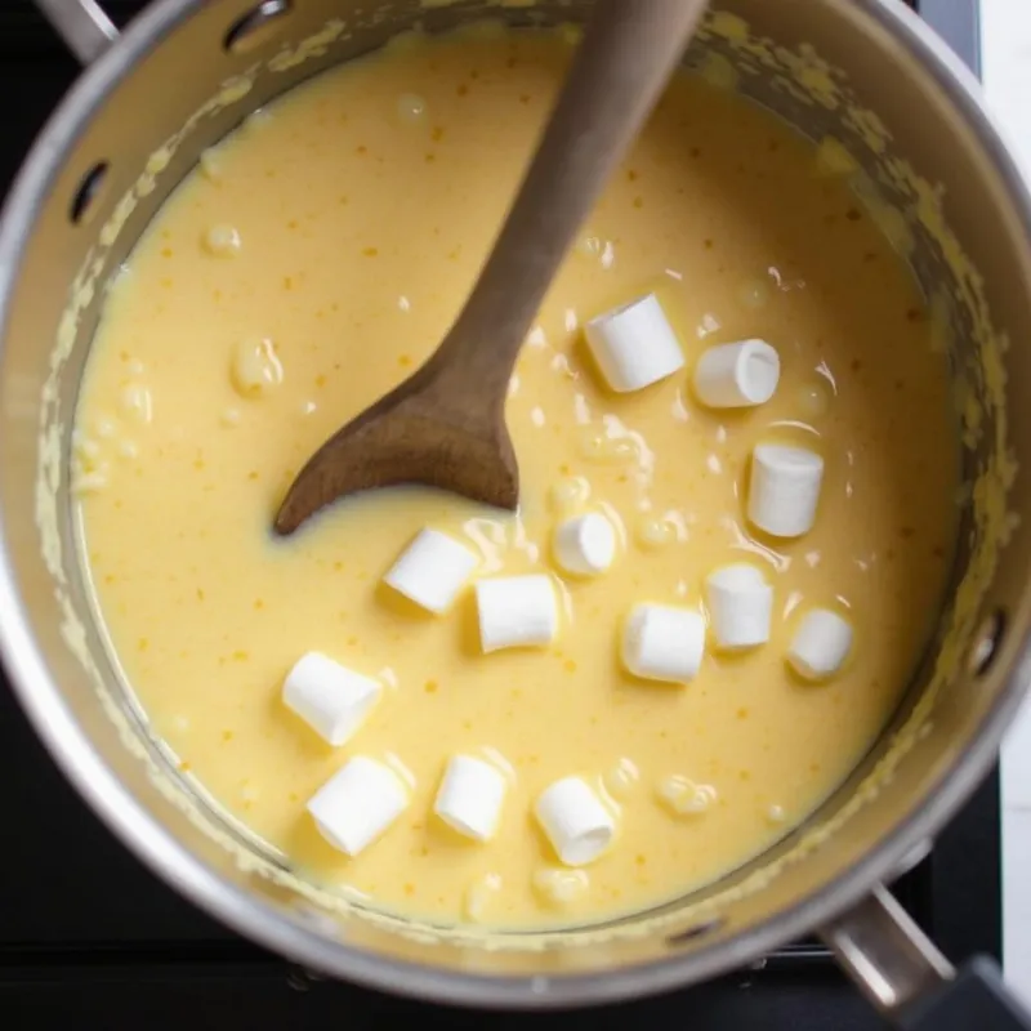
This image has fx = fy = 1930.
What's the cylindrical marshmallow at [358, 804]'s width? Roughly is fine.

16 millimetres

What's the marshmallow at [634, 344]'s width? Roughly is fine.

22 millimetres

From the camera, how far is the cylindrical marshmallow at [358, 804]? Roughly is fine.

It's 419 millimetres away.

